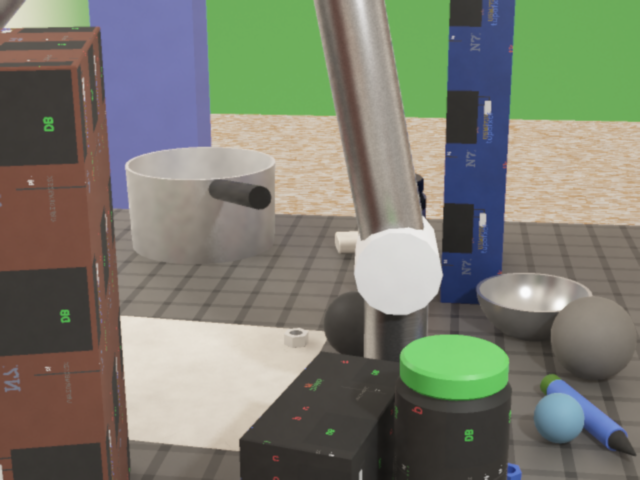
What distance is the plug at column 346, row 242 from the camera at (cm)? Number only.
111.6
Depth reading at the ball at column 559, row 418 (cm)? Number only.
69.0
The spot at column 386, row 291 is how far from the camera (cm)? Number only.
68.4
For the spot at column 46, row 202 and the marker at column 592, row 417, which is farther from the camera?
marker at column 592, row 417
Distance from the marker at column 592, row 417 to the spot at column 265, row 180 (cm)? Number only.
51.0
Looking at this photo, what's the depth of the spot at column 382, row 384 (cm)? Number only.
62.7
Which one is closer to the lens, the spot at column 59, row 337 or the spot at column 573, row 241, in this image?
spot at column 59, row 337
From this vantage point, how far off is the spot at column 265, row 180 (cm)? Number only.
111.1
